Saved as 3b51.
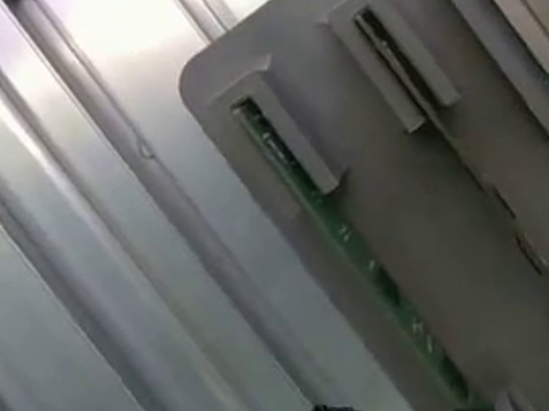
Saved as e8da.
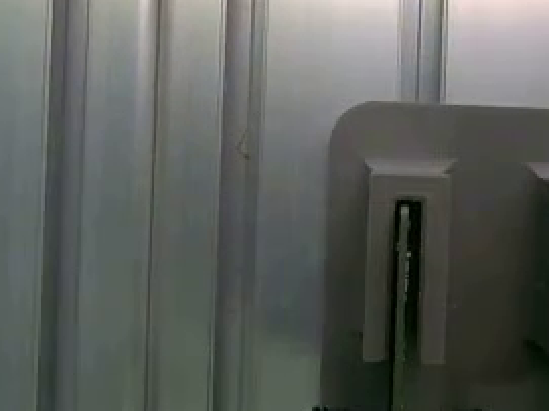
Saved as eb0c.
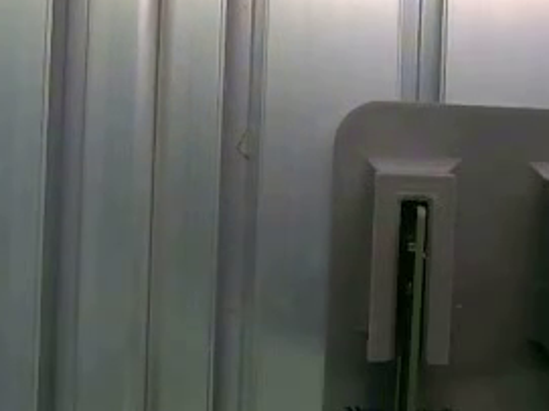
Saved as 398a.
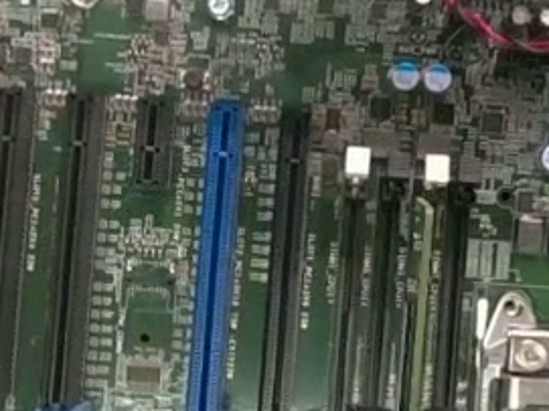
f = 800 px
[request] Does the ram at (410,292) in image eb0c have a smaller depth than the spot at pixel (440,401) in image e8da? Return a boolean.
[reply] true
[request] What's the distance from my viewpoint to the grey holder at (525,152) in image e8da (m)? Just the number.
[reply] 0.166
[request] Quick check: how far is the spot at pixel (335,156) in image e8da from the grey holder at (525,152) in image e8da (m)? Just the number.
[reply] 0.041
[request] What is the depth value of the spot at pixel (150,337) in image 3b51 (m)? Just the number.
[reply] 0.237
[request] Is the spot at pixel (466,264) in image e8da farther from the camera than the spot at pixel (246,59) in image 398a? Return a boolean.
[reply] false
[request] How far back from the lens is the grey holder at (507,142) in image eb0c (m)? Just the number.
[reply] 0.166
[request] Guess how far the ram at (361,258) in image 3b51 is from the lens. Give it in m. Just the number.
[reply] 0.203
